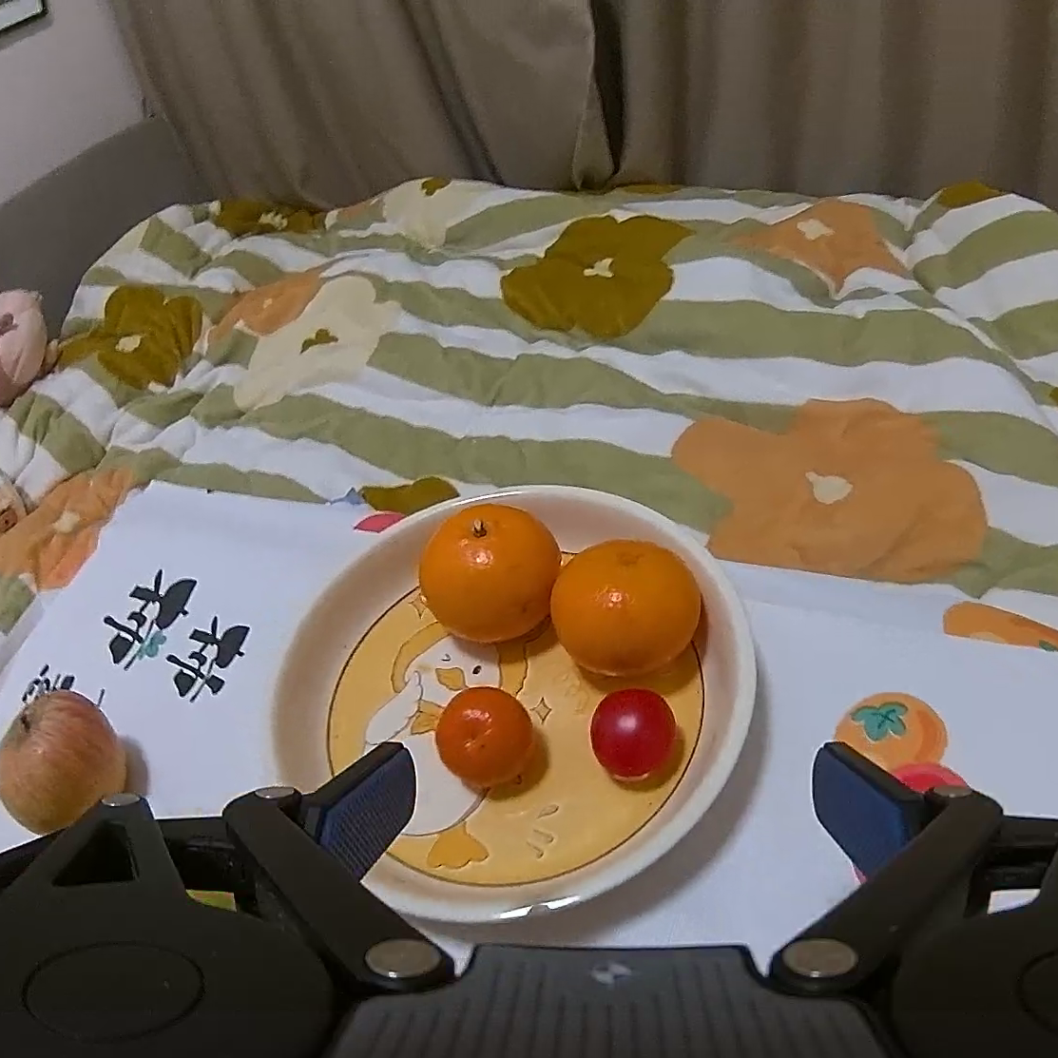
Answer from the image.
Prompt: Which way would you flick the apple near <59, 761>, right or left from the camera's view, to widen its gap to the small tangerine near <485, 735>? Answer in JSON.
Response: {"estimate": "left"}

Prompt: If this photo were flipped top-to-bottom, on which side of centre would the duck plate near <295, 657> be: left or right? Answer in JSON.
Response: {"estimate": "left"}

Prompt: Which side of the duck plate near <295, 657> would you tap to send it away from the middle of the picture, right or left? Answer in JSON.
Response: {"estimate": "right"}

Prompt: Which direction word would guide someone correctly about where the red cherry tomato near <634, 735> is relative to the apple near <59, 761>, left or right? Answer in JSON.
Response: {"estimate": "right"}

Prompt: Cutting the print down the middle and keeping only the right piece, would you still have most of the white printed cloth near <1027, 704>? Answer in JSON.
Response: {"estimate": "yes"}

